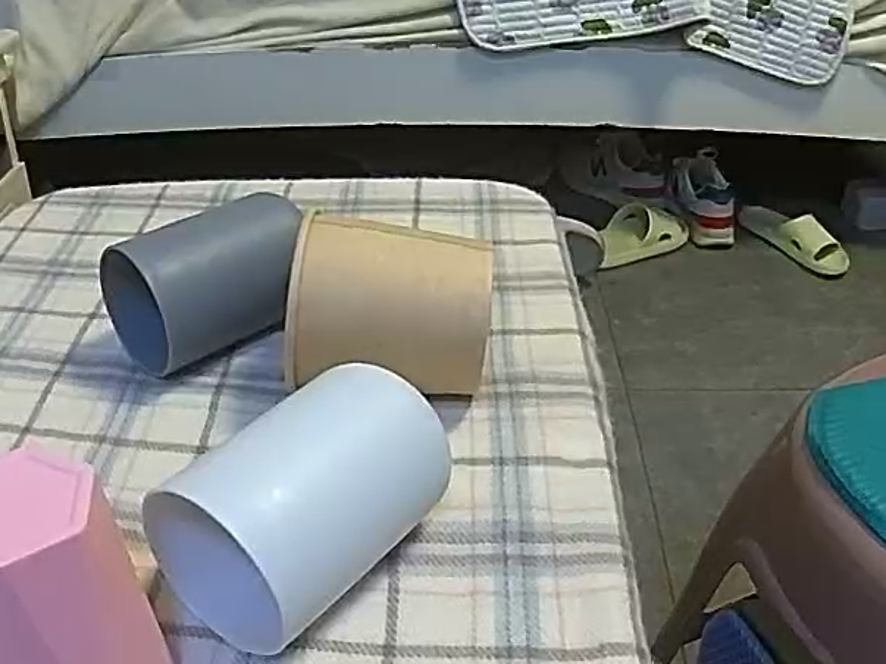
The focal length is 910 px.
Input: Measure longest side of the plain white cup at column 313, row 492.
Output: 11.7 centimeters
Input: Please tell me the depth of the grey cup at column 191, row 287 as seen from the camera.
Output: 43.4 centimeters
Input: Let me know whether the plain white cup at column 313, row 492 exceeds 3 centimeters in width. (yes/no)
Output: yes
Input: Which one is closer to the lens, the tan cup at column 379, row 294 or the pink hexagonal cup at column 28, row 539, in this image?
Output: the pink hexagonal cup
Input: Taking depth into account, what's the distance between the grey cup at column 191, row 287 and the pink hexagonal cup at column 28, row 539?
Output: 21.3 centimeters
